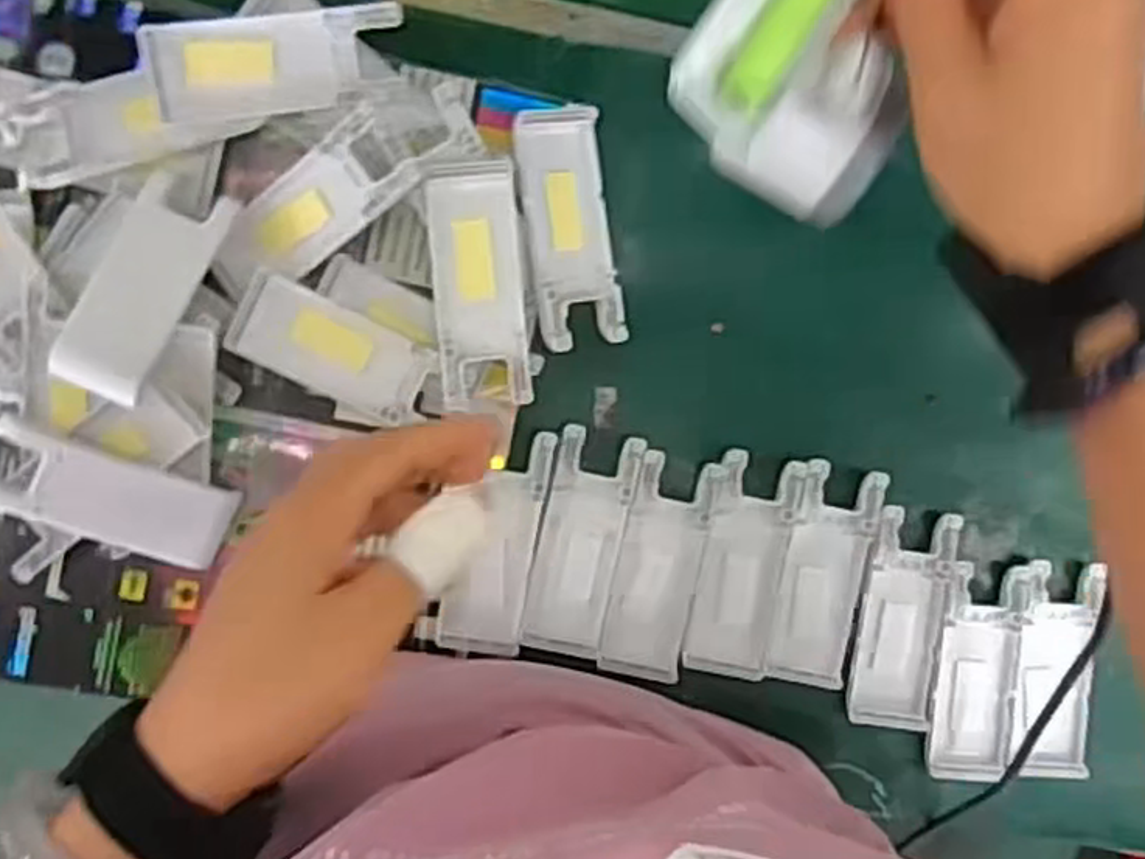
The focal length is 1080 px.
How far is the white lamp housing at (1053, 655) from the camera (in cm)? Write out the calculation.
Edges: (1085, 565), (1062, 781)
True size: about 10.6 cm
Size in the image = sqrt((1085 - 1062)^2 + (781 - 565)^2) = 217 px
Distance from the camera = focal length * true size / size in the image = 1080 * 10.6 / 217 = 52.8 cm
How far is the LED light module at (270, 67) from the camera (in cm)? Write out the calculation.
Edges: (138, 52), (403, 22)
True size: about 11.2 cm
Size in the image = sqrt((403 - 138)^2 + (52 - 22)^2) = 267 px
Distance from the camera = focal length * true size / size in the image = 1080 * 11.2 / 267 = 45.3 cm
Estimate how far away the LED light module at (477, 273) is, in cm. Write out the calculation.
Edges: (467, 164), (490, 412)
True size: about 11.1 cm
Size in the image = sqrt((490 - 467)^2 + (412 - 164)^2) = 249 px
Distance from the camera = focal length * true size / size in the image = 1080 * 11.1 / 249 = 48.1 cm
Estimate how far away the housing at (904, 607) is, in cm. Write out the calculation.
Edges: (945, 514), (896, 731)
True size: about 10.9 cm
Size in the image = sqrt((945 - 896)^2 + (731 - 514)^2) = 222 px
Distance from the camera = focal length * true size / size in the image = 1080 * 10.9 / 222 = 53.0 cm
